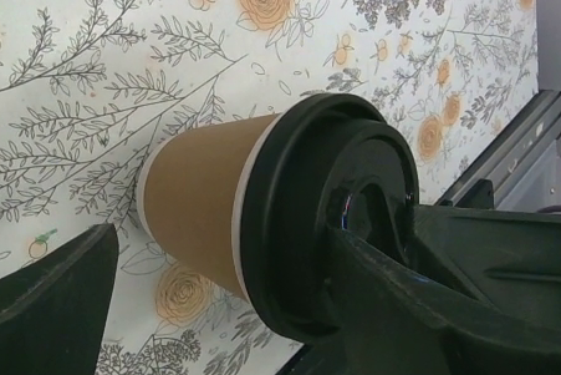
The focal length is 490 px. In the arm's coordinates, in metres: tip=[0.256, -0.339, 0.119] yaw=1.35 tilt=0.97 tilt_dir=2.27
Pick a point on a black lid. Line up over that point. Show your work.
Black lid: at (332, 167)
Spot straight below the gripper: (81, 191)
Offset right in the picture ~ 0.024 m
Offset up in the picture ~ 0.022 m
Picture right, in the arm's axes = (cos(yaw), sin(yaw)) = (cos(1.35), sin(1.35)) = (0.219, 0.976)
Picture up, in the arm's axes = (-sin(yaw), cos(yaw)) = (-0.976, 0.219)
Move = offset right * picture right + offset up * picture up = 0.024 * (0.219, 0.976) + 0.022 * (-0.976, 0.219) = (-0.016, 0.028) m
Target = tip + move = (0.256, -0.339) + (-0.016, 0.028) = (0.240, -0.311) m
Distance to move = sqrt((-0.016)**2 + 0.028**2) = 0.032 m
Lined up already (within 0.02 m)? 0.032 >= 0.02, so no
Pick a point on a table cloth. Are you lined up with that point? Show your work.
Table cloth: at (40, 25)
Spot straight below the gripper: (81, 191)
Offset right in the picture ~ -0.016 m
Offset up in the picture ~ 0.071 m
Picture right, in the arm's axes = (cos(yaw), sin(yaw)) = (cos(1.35), sin(1.35)) = (0.219, 0.976)
Picture up, in the arm's axes = (-sin(yaw), cos(yaw)) = (-0.976, 0.219)
Move = offset right * picture right + offset up * picture up = -0.016 * (0.219, 0.976) + 0.071 * (-0.976, 0.219) = (-0.073, 0.000) m
Target = tip + move = (0.256, -0.339) + (-0.073, 0.000) = (0.183, -0.339) m
Distance to move = sqrt((-0.073)**2 + 0.000**2) = 0.073 m
Lined up (within 0.02 m)? 0.073 >= 0.02, so no
